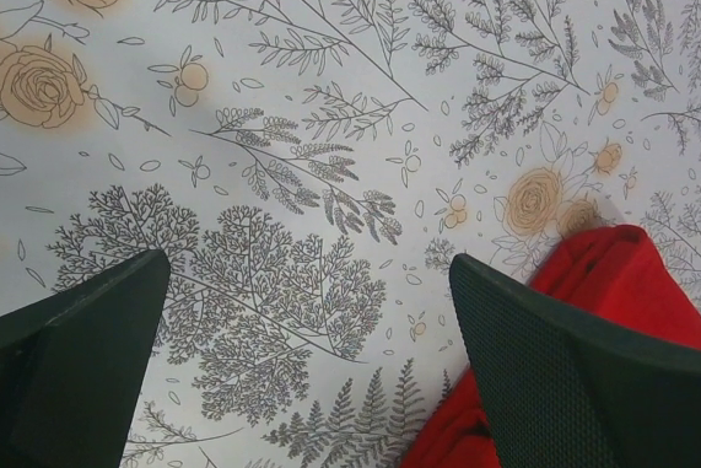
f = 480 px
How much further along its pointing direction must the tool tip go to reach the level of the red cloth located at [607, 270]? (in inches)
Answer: The red cloth located at [607, 270]: 2.3 in.
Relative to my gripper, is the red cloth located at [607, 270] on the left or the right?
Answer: The red cloth located at [607, 270]? right.
